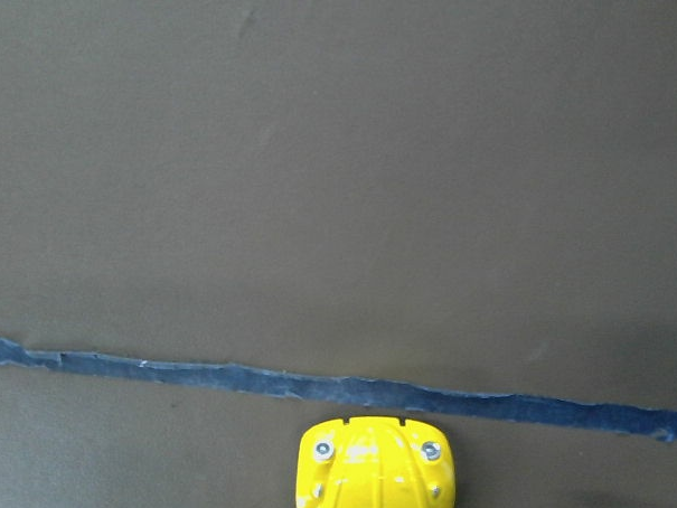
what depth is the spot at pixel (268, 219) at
6.2 in
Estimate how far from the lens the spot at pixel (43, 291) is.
6.4 in
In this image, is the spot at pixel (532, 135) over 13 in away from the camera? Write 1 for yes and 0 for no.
0
